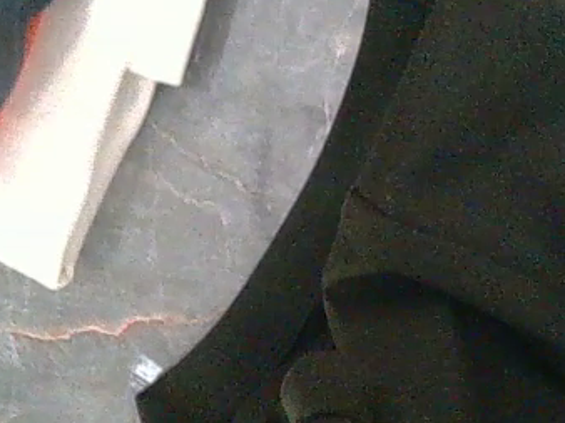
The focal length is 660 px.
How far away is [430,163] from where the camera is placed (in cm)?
17.3

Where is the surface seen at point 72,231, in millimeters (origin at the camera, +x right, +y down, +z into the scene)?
(-57, 6, 184)

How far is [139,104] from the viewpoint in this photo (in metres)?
0.19

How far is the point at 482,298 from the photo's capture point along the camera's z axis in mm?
167

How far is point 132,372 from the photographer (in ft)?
0.67

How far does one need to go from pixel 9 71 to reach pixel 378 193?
94 millimetres

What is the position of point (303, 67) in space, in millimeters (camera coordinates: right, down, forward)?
(6, -41, 188)

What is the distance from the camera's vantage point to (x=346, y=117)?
186mm

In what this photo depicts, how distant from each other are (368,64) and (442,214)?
0.155 ft

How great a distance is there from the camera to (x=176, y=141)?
195 mm

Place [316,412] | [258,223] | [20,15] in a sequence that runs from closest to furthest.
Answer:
[316,412]
[20,15]
[258,223]

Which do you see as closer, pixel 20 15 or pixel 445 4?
pixel 20 15

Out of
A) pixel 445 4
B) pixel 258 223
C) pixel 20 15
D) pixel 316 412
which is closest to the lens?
pixel 316 412

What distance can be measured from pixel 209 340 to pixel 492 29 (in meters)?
0.12

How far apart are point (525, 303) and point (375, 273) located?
1.58 inches

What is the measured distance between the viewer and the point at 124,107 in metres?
0.19

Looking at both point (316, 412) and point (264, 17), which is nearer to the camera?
point (316, 412)

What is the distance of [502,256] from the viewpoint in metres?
0.17

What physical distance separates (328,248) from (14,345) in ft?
0.34

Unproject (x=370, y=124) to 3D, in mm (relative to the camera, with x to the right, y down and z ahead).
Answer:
(25, -24, 184)

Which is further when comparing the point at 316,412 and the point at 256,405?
the point at 256,405

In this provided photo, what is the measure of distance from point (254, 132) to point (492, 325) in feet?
0.28

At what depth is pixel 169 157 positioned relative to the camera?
0.642ft
